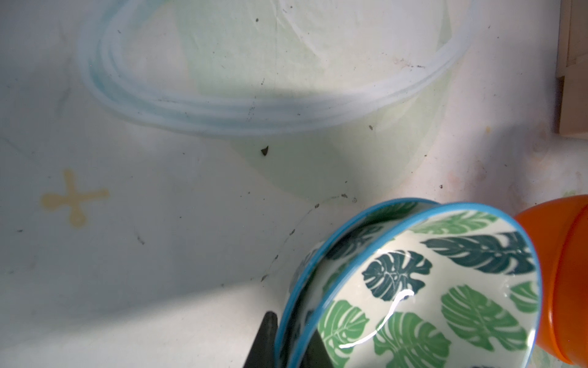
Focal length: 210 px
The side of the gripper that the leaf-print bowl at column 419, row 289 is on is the right.
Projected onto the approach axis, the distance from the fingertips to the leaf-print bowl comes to 2.4 cm.
